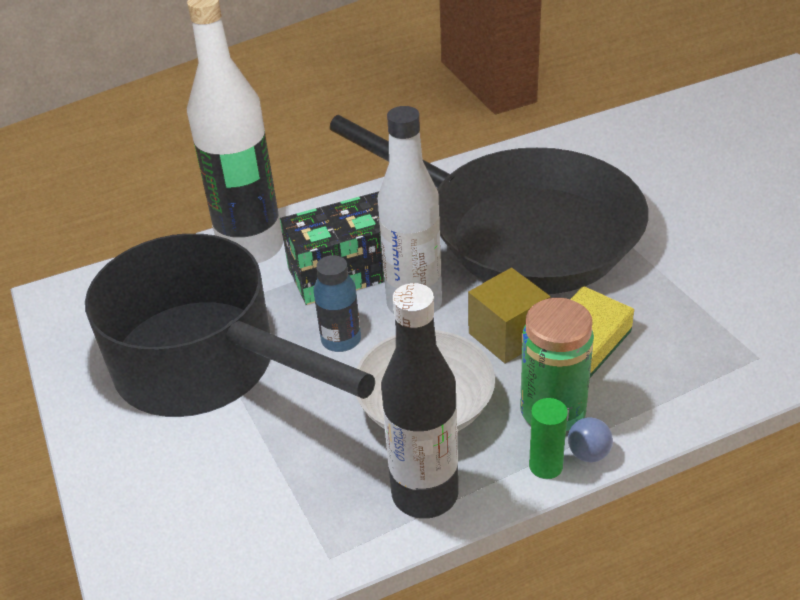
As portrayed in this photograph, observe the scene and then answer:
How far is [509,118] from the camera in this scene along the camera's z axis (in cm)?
299.5

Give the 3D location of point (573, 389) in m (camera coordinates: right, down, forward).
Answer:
(0.154, 0.079, 0.894)

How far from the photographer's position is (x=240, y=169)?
3.478 feet

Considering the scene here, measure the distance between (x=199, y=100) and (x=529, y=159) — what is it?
0.408 meters

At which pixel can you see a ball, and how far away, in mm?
(590,439), 883 mm

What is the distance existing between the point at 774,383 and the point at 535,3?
6.795ft

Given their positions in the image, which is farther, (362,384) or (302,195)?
(302,195)

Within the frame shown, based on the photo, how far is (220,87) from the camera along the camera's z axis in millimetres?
1010

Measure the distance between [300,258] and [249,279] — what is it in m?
0.057

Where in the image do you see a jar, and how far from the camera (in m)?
[557,357], 0.866 m

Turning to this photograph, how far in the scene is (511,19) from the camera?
9.273ft

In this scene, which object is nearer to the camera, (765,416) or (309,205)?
(765,416)

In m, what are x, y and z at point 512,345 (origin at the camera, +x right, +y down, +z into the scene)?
(0.111, 0.045, 0.996)

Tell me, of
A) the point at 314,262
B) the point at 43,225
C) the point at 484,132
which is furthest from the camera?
the point at 484,132

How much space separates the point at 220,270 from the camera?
1059 millimetres

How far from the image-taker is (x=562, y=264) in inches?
43.67

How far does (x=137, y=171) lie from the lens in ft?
9.486

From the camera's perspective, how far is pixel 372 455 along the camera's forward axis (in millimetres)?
928

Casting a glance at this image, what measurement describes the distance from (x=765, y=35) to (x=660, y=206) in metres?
2.401
